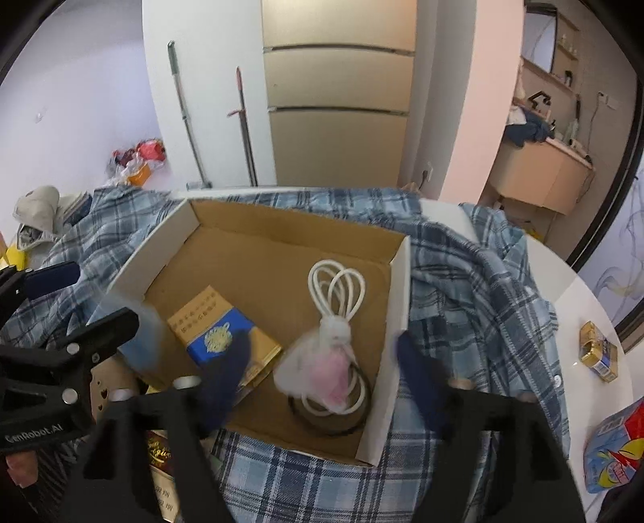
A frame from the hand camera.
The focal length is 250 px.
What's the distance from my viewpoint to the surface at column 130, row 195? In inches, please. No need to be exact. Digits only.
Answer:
12
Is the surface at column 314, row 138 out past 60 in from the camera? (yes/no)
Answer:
no
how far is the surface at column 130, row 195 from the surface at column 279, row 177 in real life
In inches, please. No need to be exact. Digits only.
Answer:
30
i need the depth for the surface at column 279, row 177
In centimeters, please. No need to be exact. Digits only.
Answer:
99
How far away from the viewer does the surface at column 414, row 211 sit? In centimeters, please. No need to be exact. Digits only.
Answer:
30
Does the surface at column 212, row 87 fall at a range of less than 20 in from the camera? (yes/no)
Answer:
no
